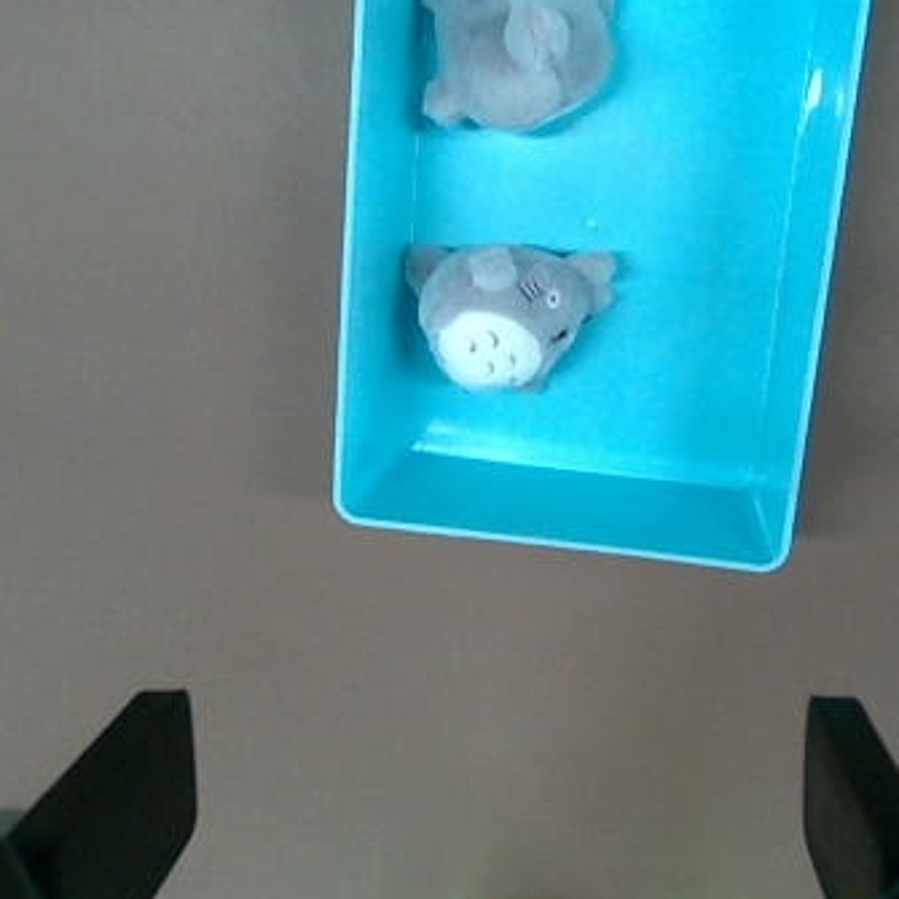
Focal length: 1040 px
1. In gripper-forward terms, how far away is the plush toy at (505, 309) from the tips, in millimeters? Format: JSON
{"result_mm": 398}
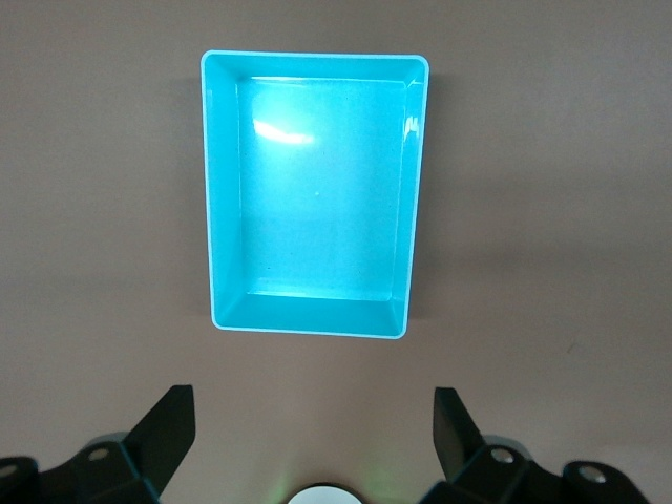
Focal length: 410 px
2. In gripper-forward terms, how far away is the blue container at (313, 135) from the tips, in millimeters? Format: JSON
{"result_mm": 394}
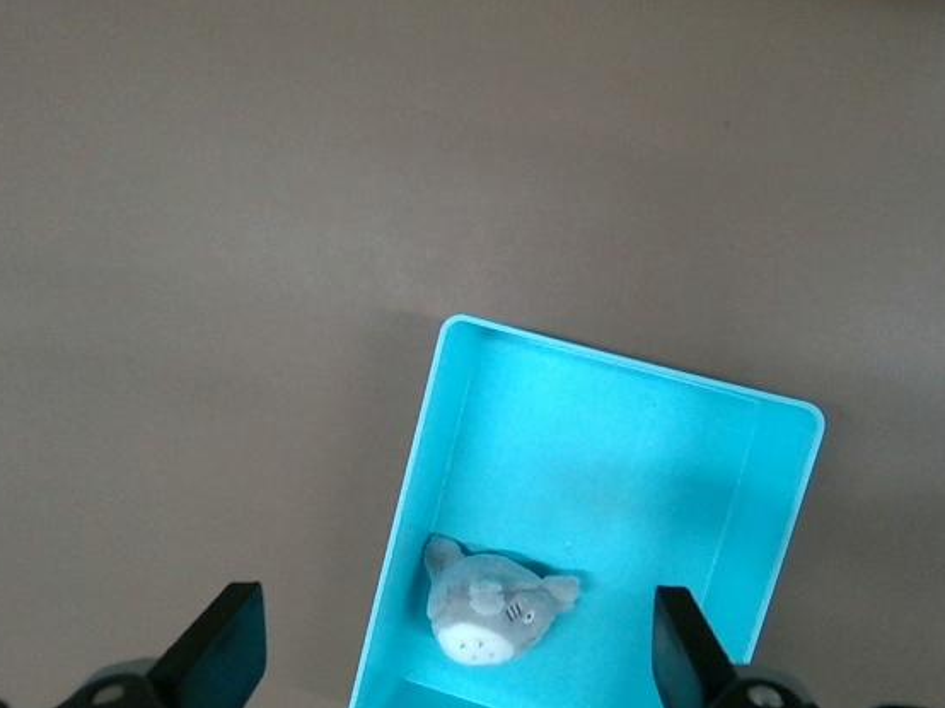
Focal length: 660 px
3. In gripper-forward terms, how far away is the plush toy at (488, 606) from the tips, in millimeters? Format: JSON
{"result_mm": 285}
